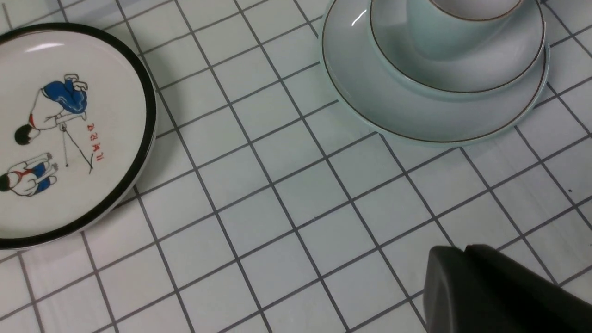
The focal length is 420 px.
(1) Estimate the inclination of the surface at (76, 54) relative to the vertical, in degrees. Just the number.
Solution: 65
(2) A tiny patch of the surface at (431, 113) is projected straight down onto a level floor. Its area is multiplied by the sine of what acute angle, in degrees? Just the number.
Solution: 84
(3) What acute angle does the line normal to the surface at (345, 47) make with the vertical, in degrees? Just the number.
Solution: 17
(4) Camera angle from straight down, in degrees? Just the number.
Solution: 20
